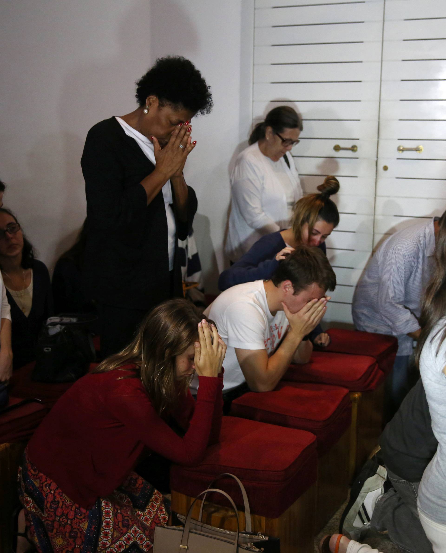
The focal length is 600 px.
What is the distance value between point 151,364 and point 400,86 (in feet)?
7.99

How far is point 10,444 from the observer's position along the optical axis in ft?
6.05

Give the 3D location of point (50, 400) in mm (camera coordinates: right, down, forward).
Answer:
(-607, 437, 2107)

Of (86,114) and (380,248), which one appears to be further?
(86,114)

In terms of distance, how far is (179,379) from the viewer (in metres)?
1.73

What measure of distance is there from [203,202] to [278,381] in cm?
188

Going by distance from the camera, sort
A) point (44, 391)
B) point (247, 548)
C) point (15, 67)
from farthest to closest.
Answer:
point (15, 67)
point (44, 391)
point (247, 548)

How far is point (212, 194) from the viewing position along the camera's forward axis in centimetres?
381

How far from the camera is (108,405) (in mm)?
1631

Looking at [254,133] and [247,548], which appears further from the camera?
[254,133]

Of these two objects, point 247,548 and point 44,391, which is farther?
point 44,391

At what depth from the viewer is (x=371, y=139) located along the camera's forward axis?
345 centimetres

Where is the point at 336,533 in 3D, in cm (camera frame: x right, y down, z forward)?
(37, 85, 196)

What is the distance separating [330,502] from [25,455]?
3.53ft

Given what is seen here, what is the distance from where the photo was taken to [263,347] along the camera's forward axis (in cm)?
206

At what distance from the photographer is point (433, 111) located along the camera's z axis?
10.8 ft

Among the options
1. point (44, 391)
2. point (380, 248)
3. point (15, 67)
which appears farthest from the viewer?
point (15, 67)

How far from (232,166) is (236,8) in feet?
3.05

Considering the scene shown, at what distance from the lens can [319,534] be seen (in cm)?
207

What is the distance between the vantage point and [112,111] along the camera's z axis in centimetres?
366

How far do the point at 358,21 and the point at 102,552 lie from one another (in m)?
2.98

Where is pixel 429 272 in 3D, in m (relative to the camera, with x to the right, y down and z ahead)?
(0.95, -0.02, 2.75)

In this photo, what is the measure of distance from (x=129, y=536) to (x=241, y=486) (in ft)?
1.25
